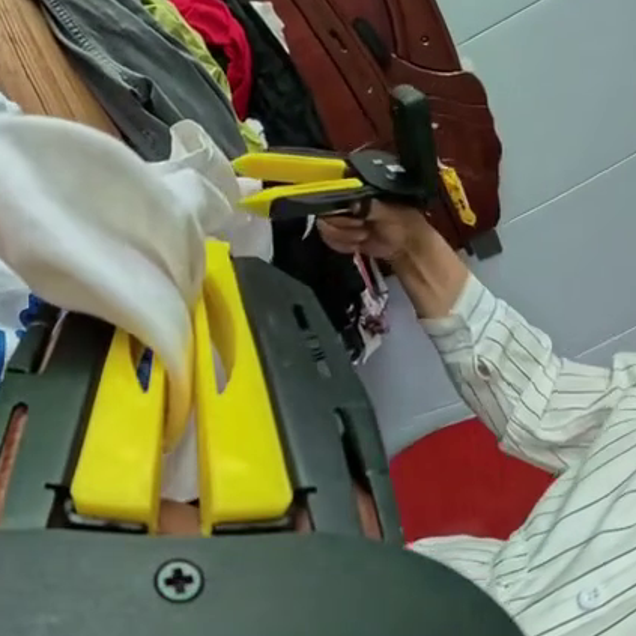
What's the 3D distance the spot at (310, 274) to the spot at (268, 20) (millimeters)? Number only.
=> 698
What's the 3D distance the spot at (496, 221) to the spot at (558, 275) (millimeters)? Number only.
=> 367
What's the 3D distance the spot at (357, 115) to the spot at (530, 101) (millimeters)? Number only.
=> 671
Ranking the spot at (310, 274) and the spot at (357, 115) by distance from the camera, which comes out farther?
=> spot at (357, 115)
How far is the spot at (558, 275) from where the picture was taken (millimeters)? Number only.
=> 1536
From where the camera stands, is the spot at (268, 20) or the spot at (530, 101) closer?
=> spot at (268, 20)
